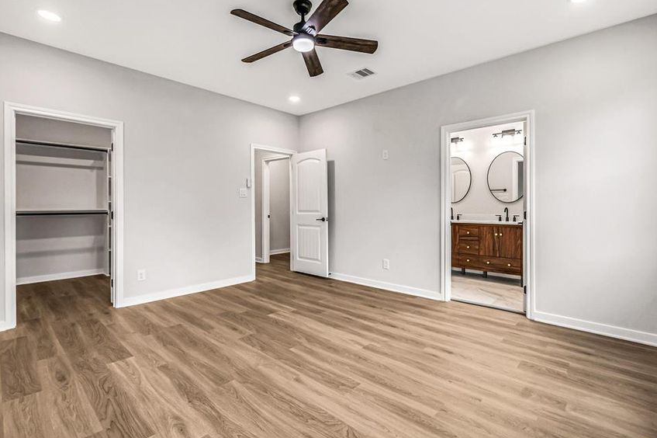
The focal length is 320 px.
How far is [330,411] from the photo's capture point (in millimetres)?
1825

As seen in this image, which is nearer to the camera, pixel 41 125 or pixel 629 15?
pixel 629 15

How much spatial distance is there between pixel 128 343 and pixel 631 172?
14.8 feet

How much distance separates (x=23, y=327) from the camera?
303 centimetres

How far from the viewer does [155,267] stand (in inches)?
155

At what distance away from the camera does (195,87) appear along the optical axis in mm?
4253

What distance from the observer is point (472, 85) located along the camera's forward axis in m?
3.68

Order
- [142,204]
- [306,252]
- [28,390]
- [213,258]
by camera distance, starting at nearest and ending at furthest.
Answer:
[28,390], [142,204], [213,258], [306,252]

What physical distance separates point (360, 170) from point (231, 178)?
6.16 ft

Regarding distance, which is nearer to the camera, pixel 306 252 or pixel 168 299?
pixel 168 299

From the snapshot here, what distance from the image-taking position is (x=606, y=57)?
2906 millimetres

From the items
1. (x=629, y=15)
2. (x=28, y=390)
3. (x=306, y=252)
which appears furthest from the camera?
(x=306, y=252)

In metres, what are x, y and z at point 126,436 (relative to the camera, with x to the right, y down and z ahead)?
(-1.00, 1.08, 1.60)

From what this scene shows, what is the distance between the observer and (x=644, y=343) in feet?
8.98

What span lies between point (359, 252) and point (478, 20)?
309cm

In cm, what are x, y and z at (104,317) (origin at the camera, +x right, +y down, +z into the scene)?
(-233, 102, 333)

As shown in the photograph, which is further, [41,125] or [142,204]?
[41,125]

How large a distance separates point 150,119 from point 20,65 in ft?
3.85

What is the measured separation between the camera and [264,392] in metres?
2.01

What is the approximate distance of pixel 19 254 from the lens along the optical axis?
4835 millimetres

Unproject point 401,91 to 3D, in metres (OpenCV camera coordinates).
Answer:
(0.96, -1.68, 4.28)

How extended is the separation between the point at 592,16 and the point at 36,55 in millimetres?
5028

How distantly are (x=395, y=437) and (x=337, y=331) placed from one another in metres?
1.39
